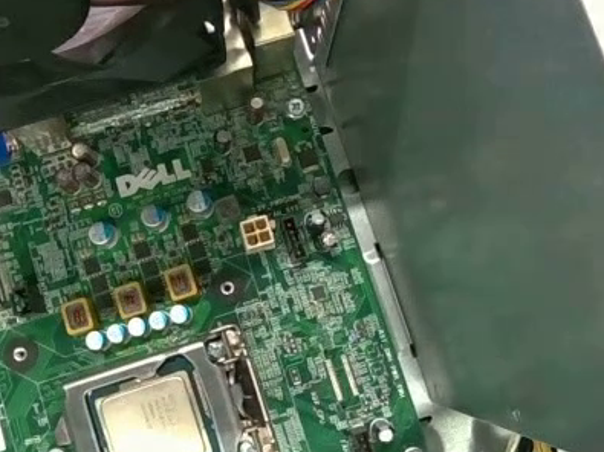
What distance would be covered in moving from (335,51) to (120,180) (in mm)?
88

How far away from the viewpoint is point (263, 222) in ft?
0.690

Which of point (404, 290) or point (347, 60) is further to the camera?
point (404, 290)

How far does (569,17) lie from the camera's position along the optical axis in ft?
0.290

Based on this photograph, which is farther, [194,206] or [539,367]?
[194,206]

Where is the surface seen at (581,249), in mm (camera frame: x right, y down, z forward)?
(46, 4, 102)

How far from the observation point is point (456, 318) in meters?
0.171

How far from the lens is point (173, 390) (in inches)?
7.87

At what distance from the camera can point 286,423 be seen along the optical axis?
0.207m

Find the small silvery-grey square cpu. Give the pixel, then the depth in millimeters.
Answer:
(153, 423), 197 millimeters

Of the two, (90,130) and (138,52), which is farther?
(90,130)

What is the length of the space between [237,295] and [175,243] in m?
0.029

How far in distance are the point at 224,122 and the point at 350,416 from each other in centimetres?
11.5

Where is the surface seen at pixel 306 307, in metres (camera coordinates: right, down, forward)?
(0.002, 0.029, 0.215)

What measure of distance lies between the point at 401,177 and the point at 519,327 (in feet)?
0.208

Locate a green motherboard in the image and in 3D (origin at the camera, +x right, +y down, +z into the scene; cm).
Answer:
(168,275), at (-4.5, 1.7, 20.5)

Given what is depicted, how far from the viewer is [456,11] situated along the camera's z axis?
0.121 metres

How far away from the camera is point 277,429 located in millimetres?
207

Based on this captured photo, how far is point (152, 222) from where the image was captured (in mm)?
208
